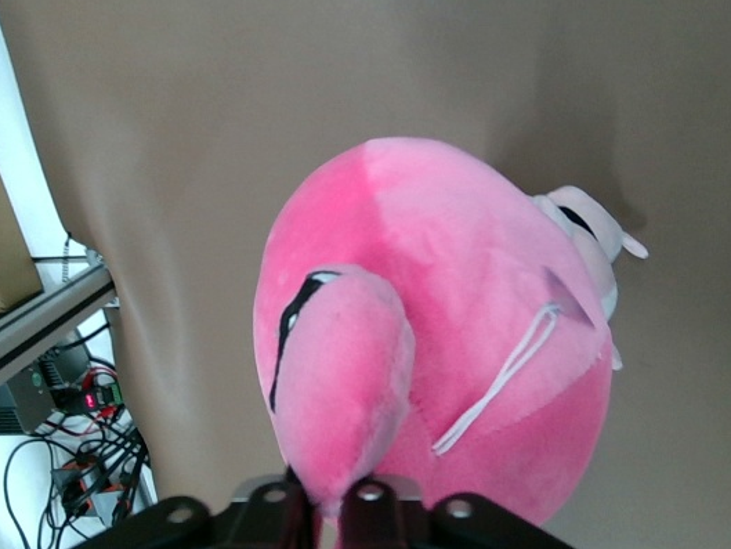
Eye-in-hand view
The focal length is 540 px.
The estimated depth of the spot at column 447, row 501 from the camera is one hundred fifteen millimetres.
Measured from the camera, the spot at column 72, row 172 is six hundred twenty-eight millimetres away.
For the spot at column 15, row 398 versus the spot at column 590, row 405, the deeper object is the spot at column 15, row 398.
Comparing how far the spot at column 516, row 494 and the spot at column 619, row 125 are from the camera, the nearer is the spot at column 516, row 494.
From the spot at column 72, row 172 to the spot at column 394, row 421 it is six hundred twenty-seven millimetres.
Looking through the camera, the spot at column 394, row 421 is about one hundred thirty-six millimetres away.
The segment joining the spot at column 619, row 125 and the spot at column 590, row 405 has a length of four hundred eight millimetres.
